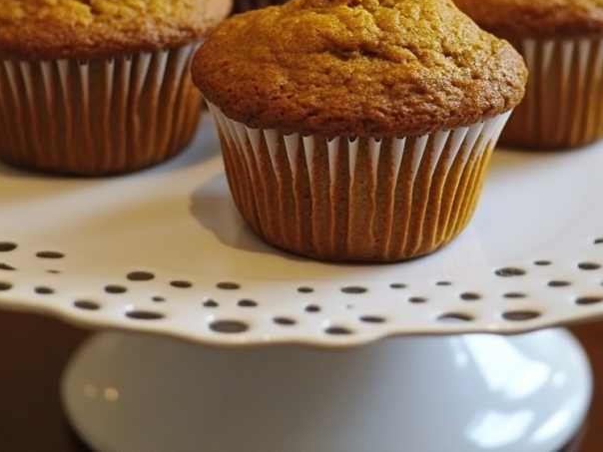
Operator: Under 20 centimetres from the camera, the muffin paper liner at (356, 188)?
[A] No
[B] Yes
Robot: A
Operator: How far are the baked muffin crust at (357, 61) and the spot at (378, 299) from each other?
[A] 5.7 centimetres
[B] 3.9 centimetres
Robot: A
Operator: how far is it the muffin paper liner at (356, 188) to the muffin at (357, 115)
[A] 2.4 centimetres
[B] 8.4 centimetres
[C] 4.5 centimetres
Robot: A
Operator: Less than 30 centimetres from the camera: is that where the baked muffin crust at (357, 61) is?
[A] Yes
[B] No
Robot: B
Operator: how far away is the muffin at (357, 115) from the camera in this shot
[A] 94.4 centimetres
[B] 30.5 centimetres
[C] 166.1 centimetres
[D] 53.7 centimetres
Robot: D
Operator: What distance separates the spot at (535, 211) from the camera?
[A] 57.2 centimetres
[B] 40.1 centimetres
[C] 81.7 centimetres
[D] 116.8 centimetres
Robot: A
